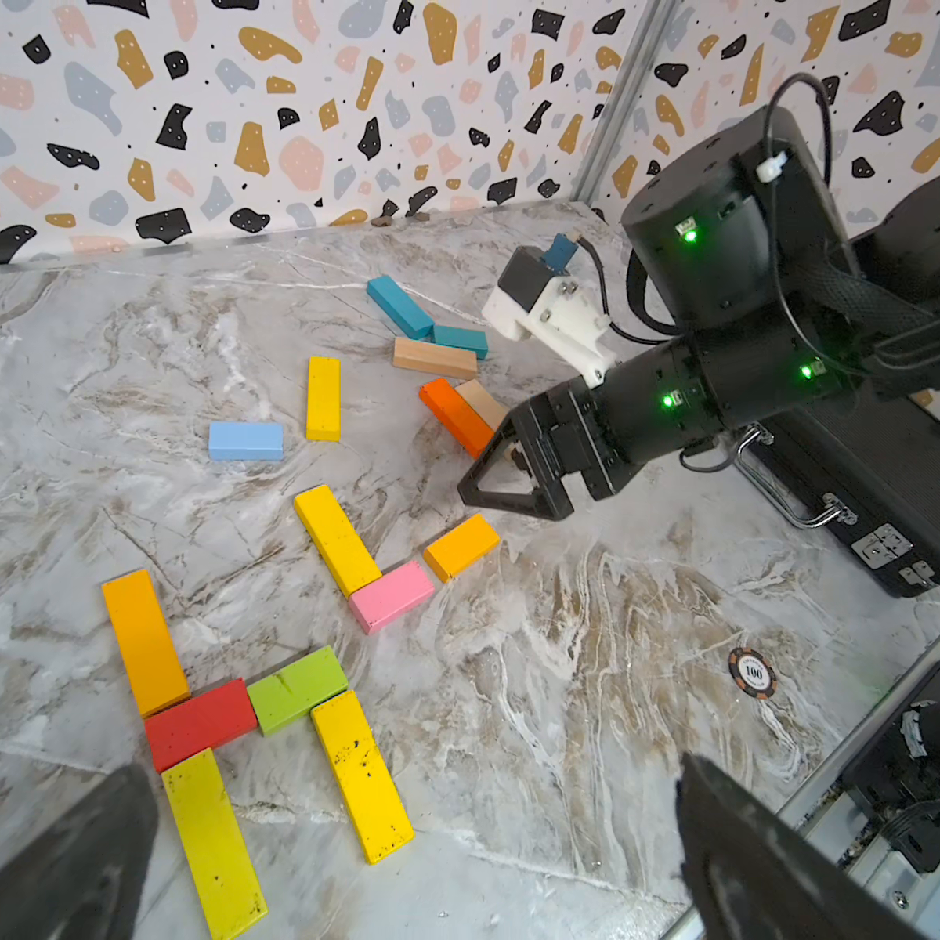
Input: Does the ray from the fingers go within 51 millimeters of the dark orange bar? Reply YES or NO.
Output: NO.
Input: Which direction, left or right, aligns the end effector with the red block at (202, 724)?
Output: left
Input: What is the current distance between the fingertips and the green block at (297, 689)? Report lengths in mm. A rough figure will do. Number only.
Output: 268
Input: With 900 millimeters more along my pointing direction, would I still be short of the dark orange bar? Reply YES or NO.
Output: NO.
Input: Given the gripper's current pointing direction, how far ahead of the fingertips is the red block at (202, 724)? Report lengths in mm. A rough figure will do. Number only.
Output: 163
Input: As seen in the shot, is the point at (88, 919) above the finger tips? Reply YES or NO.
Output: NO.
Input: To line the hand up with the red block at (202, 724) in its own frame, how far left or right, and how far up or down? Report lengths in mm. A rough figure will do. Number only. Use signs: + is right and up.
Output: -128, -176
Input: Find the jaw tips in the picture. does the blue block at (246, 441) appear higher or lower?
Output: Higher.
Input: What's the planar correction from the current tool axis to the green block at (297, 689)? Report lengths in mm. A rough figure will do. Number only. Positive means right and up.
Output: -75, -175
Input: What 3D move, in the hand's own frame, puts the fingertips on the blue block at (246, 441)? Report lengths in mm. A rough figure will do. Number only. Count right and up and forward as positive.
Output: -138, -77, 346
